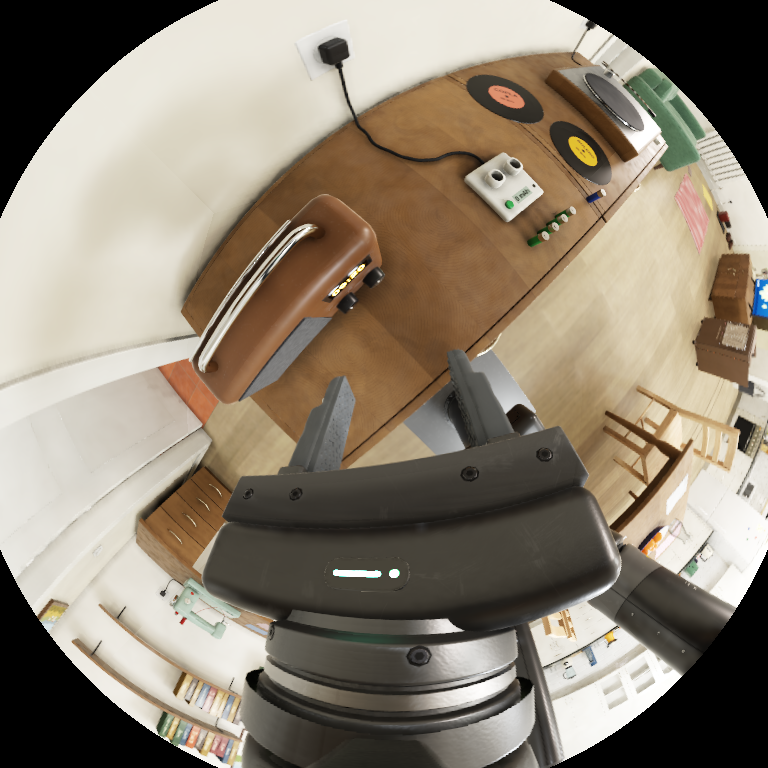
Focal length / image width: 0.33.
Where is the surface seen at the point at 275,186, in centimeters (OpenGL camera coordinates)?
(-18.7, 34.0, -31.1)

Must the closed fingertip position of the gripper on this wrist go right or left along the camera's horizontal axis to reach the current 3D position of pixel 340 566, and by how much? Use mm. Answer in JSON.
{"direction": "left", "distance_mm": 18}

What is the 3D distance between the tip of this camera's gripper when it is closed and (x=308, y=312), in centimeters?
13.4

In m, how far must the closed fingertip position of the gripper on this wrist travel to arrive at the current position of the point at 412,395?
0.244

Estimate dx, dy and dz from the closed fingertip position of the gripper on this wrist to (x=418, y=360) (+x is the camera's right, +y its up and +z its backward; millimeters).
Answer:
(44, 31, -226)

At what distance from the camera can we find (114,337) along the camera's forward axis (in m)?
0.253

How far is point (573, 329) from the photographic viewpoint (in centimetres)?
114.6

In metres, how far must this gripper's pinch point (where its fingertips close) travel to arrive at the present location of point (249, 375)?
0.178

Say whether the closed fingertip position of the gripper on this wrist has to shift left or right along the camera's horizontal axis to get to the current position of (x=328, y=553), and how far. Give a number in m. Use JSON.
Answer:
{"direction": "left", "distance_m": 0.022}

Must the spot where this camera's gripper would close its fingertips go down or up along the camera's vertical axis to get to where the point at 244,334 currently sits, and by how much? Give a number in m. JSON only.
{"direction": "up", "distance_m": 0.046}

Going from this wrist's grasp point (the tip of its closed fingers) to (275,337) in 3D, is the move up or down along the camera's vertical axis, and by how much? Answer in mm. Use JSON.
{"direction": "up", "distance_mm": 42}

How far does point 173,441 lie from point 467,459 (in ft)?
5.553

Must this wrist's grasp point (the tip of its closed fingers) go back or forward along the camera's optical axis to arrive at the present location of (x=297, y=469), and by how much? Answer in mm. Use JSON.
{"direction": "back", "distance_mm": 64}

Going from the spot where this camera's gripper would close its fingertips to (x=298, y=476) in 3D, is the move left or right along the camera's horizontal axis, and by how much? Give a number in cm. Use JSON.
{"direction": "left", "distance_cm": 3.6}

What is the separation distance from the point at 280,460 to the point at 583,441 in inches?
79.67

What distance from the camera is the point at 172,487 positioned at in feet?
4.125

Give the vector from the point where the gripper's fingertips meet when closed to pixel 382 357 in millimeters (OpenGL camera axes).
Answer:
(-11, 36, -227)

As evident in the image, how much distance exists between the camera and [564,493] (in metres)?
0.044

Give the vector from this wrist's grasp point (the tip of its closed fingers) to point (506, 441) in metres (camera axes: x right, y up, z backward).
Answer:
(0.025, -0.020, 0.092)

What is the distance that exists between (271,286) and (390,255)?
0.655 feet
